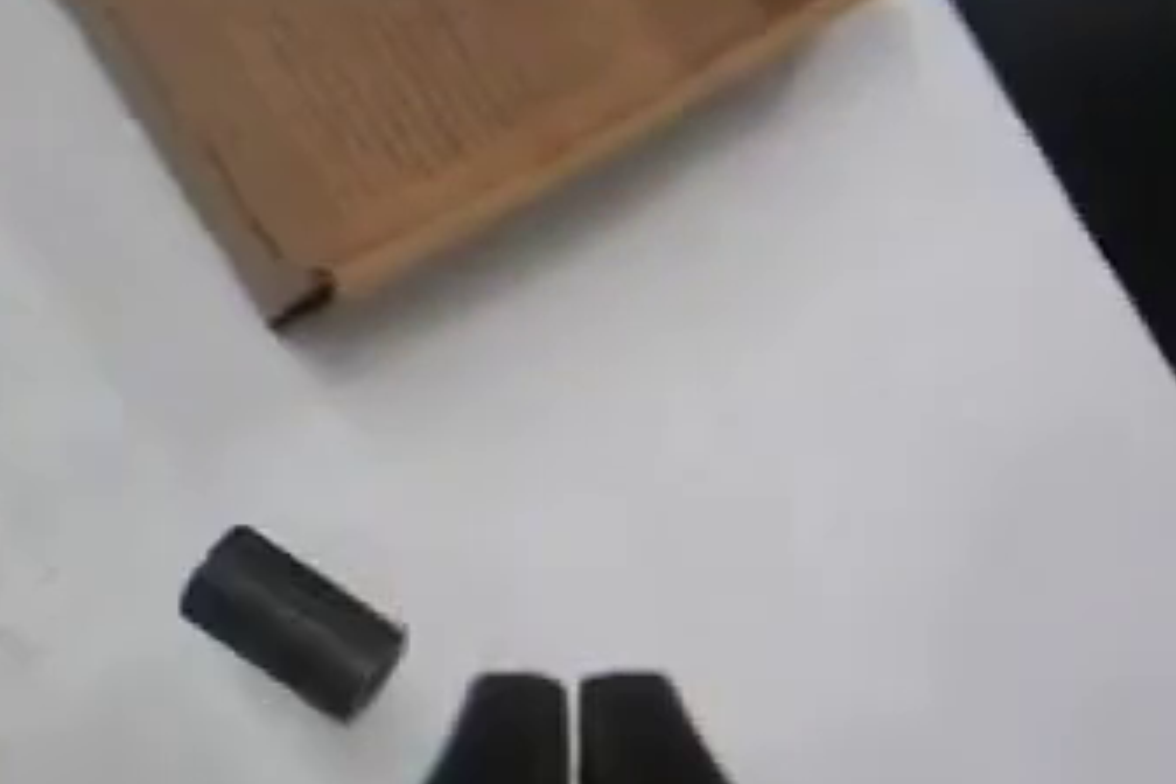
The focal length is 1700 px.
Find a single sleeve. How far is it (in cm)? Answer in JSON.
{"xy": [292, 621], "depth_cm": 29.9}
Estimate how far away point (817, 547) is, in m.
0.357
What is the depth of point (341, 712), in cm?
30.3
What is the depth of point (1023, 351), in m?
0.386
